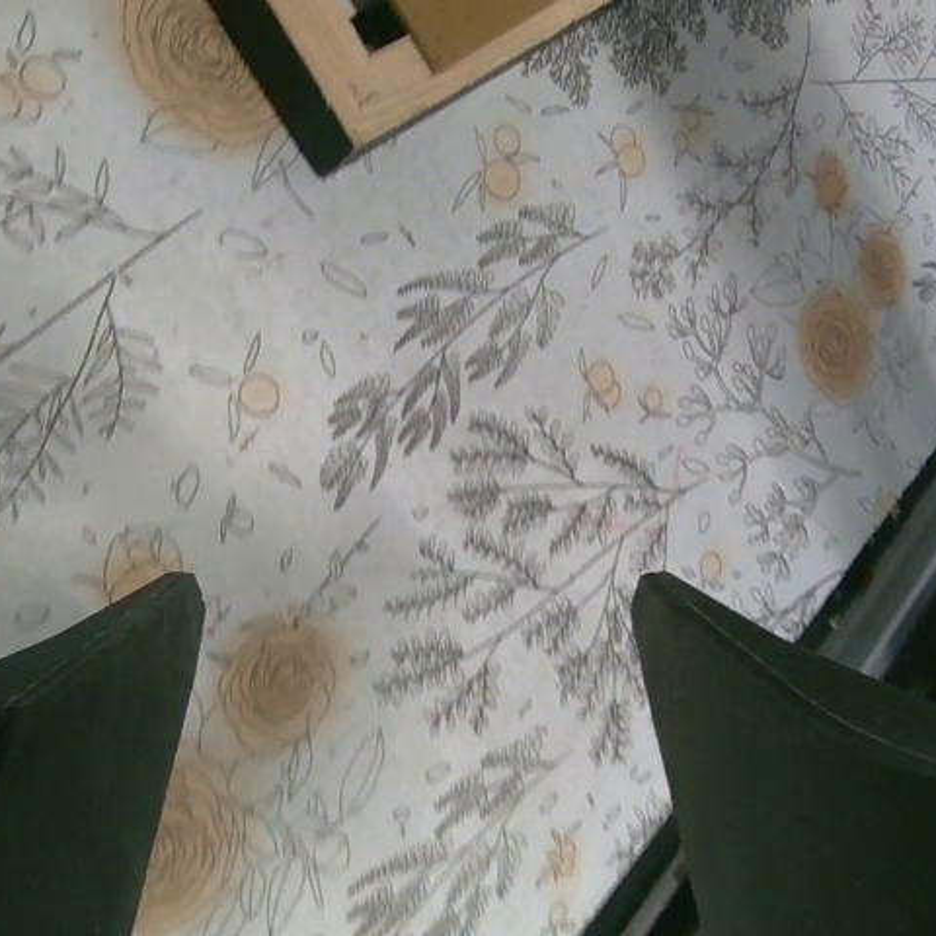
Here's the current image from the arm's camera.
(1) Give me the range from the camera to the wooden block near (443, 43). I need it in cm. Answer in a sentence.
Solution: The photo places the wooden block near (443, 43) at a depth of 18.6 cm.
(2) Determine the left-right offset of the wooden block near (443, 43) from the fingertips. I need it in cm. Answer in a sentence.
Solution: Relative to the jaws, the side-to-side position of the wooden block near (443, 43) is 0.4 cm right.
